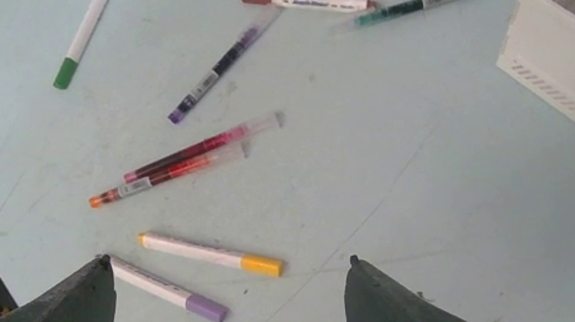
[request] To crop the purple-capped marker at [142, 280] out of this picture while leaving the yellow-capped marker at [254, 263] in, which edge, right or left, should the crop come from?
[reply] Left.
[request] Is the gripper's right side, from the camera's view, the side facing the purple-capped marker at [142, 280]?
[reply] No.
